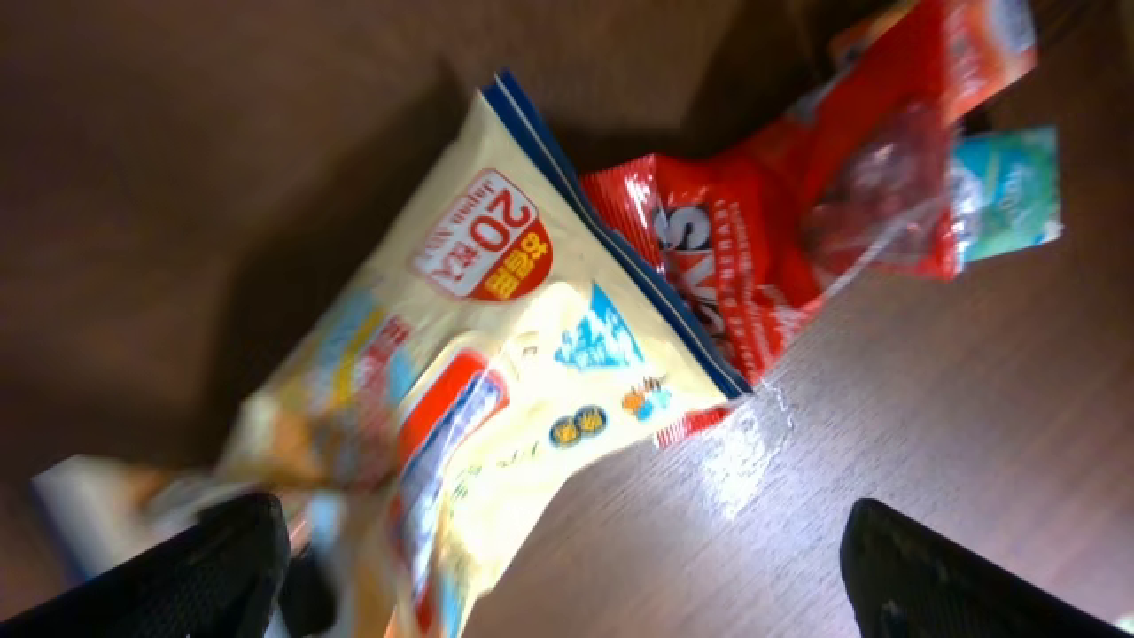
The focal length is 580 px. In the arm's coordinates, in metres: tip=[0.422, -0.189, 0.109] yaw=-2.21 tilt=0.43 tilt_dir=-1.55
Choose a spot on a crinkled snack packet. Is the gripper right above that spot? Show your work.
Crinkled snack packet: pixel (505, 353)
Spot straight below the gripper: (478, 405)
Offset right in the image ≈ 0.008 m
Offset up in the image ≈ 0.014 m
Image right, in the arm's axes = (cos(yaw), sin(yaw)) = (cos(-2.21), sin(-2.21)) = (-0.597, -0.803)
Image up, in the arm's axes = (-sin(yaw), cos(yaw)) = (0.803, -0.597)
Move = offset right × image right + offset up × image up = 0.008 × (-0.597, -0.803) + 0.014 × (0.803, -0.597) = (0.006, -0.015) m
Goal = tip + move = (0.422, -0.189) + (0.006, -0.015) = (0.428, -0.204) m
Distance to move = √(0.006² + (-0.015)²) = 0.016 m
Lined up (within 0.02 m)? 0.016 < 0.02, so yes
